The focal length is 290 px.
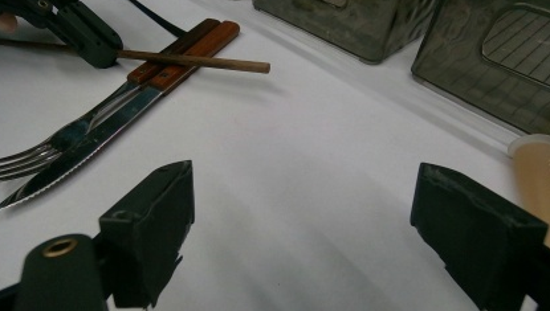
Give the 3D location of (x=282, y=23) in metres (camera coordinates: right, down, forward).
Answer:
(0.007, -0.122, 0.264)

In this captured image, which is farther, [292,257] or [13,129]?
[13,129]

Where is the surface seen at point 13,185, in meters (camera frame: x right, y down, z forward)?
(-0.136, 0.016, 0.148)

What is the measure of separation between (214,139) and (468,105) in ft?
0.542

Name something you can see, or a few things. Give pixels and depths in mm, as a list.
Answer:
- pale wooden handle [538,175]: 138 mm

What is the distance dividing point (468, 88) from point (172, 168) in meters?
0.186

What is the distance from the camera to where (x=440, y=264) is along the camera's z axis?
0.124m

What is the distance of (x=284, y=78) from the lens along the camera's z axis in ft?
0.691

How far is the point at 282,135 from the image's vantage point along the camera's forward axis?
6.84 inches

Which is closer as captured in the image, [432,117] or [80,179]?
[80,179]

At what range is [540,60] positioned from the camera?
5.80 inches

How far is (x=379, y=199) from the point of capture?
14.5 centimetres

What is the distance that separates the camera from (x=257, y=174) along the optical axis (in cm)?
15.6

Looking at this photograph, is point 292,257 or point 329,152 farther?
point 329,152

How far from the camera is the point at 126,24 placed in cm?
26.7

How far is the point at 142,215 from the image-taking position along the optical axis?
0.060 meters

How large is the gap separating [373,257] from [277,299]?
0.045 metres

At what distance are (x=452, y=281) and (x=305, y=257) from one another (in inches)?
2.43
